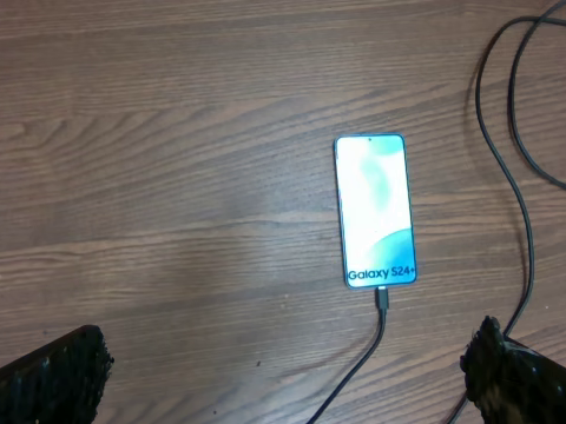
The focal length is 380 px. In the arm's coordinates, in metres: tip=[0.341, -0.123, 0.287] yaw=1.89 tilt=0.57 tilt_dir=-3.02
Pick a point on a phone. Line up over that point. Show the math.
Phone: at (370, 154)
Going straight down, the gripper lands at: (256, 276)
Error right in the picture ≈ 0.117 m
Error up in the picture ≈ 0.127 m
Picture right, in the arm's axes = (cos(yaw), sin(yaw)) = (cos(1.89), sin(1.89)) = (-0.314, 0.949)
Picture up, in the arm's axes = (-sin(yaw), cos(yaw)) = (-0.949, -0.314)
Move = error right * picture right + error up * picture up = 0.117 * (-0.314, 0.949) + 0.127 * (-0.949, -0.314) = (-0.157, 0.071) m
Goal = tip + move = (0.341, -0.123) + (-0.157, 0.071) = (0.184, -0.052) m
Length of the move = sqrt((-0.157)^2 + 0.071^2) = 0.172 m
Lined up before moving (within 0.02 m)? 0.172 >= 0.02, so no
